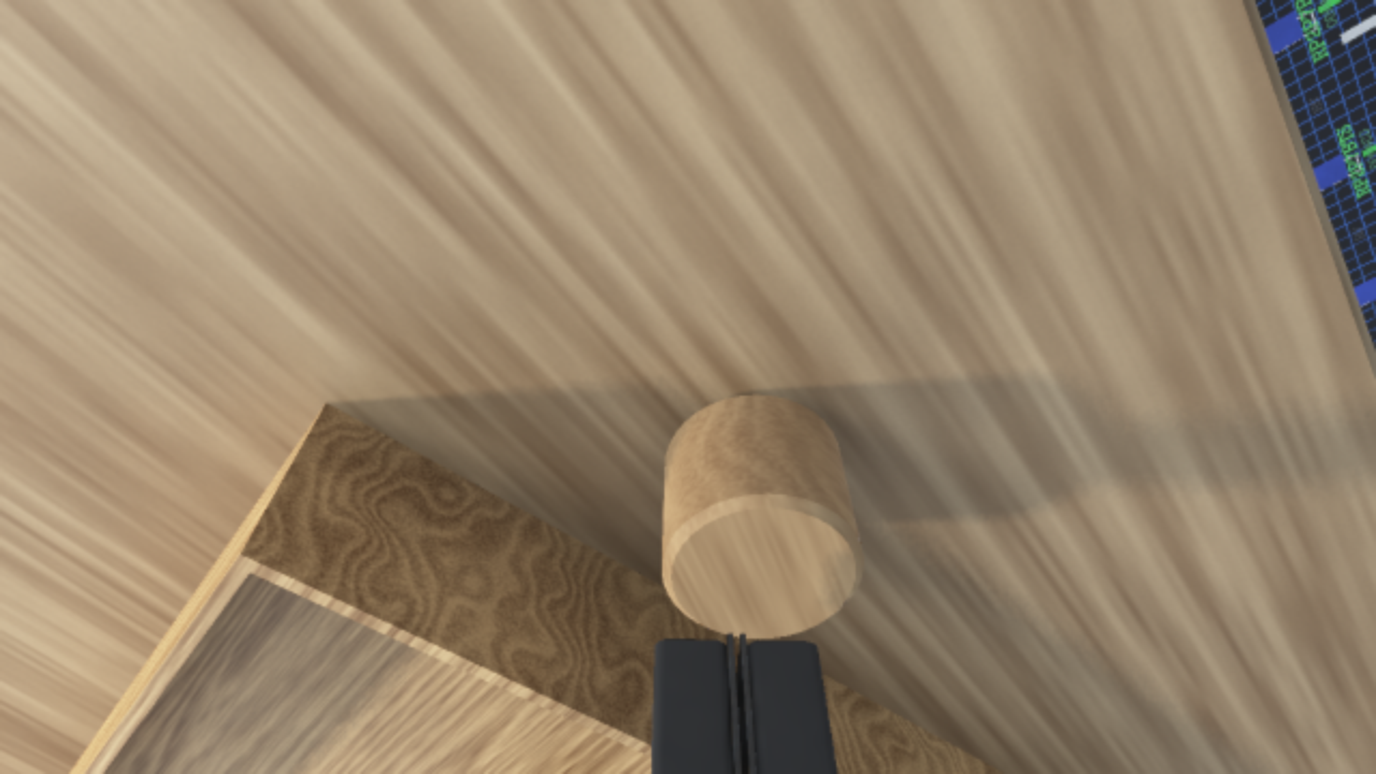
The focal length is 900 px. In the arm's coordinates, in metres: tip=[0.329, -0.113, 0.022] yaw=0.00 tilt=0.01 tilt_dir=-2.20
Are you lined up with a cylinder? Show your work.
Cylinder: pixel (757, 519)
Where the gripper would land: (729, 589)
Error right in the picture ≈ 0.003 m
Error up in the picture ≈ 0.014 m
Picture right, in the arm's axes = (cos(yaw), sin(yaw)) = (cos(0.00), sin(0.00)) = (1.000, 0.000)
Picture up, in the arm's axes = (-sin(yaw), cos(yaw)) = (0.000, 1.000)
Move = error right * picture right + error up * picture up = 0.003 * (1.000, 0.000) + 0.014 * (0.000, 1.000) = (0.003, 0.014) m
Goal = tip + move = (0.329, -0.113) + (0.003, 0.014) = (0.332, -0.099) m
Distance to move = sqrt(0.003^2 + 0.014^2) = 0.014 m
Lined up (within 0.02 m)? 0.014 < 0.02, so yes
